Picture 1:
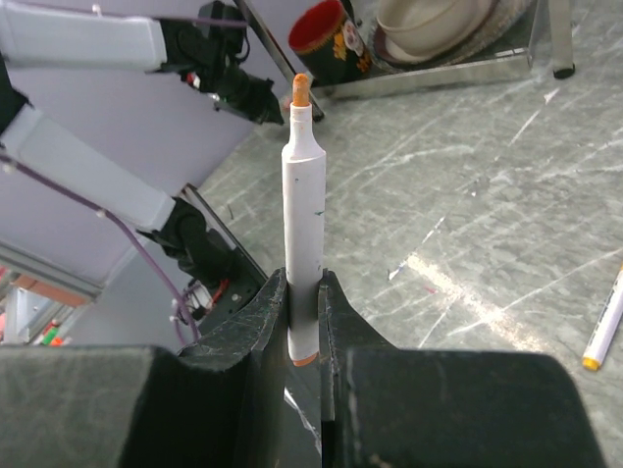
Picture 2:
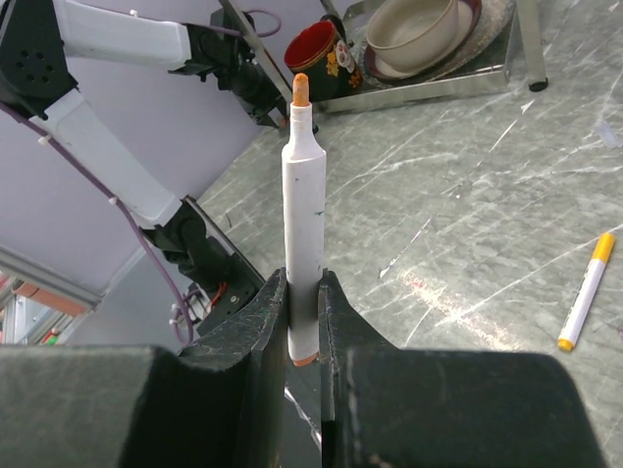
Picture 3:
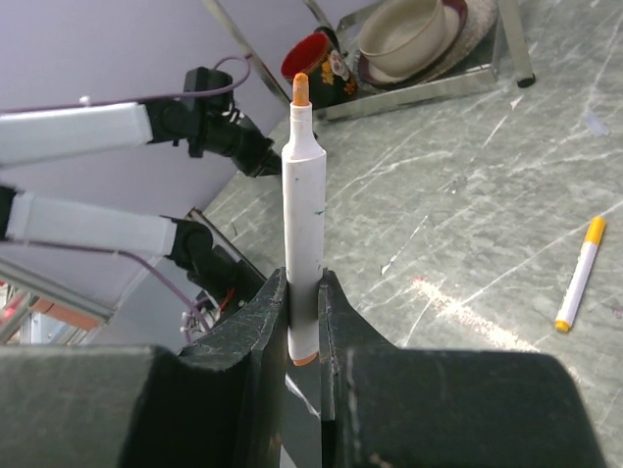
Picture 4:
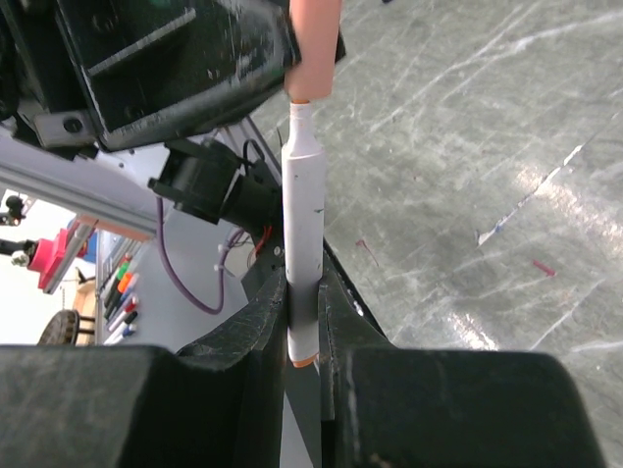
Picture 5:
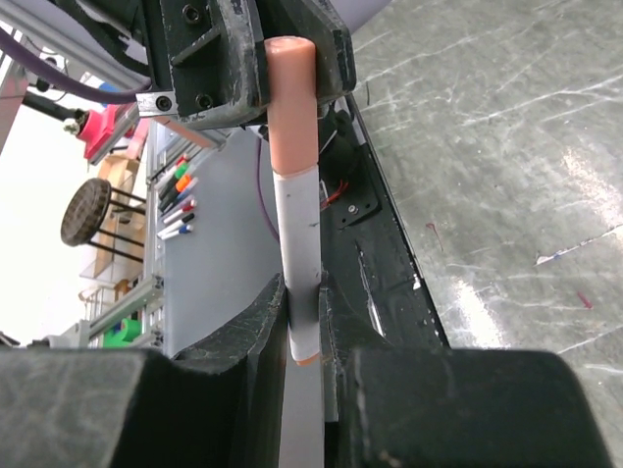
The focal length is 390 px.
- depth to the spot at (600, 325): 12.7 in
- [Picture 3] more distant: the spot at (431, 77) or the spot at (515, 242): the spot at (431, 77)
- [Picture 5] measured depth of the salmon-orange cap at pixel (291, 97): 3.6 in
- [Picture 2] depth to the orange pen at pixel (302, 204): 4.5 in
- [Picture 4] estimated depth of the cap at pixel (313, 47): 3.5 in
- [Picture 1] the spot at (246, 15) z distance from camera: 22.4 in
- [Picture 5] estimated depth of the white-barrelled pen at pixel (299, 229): 4.7 in
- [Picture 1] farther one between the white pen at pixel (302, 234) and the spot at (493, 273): the spot at (493, 273)
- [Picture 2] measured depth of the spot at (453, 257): 17.7 in
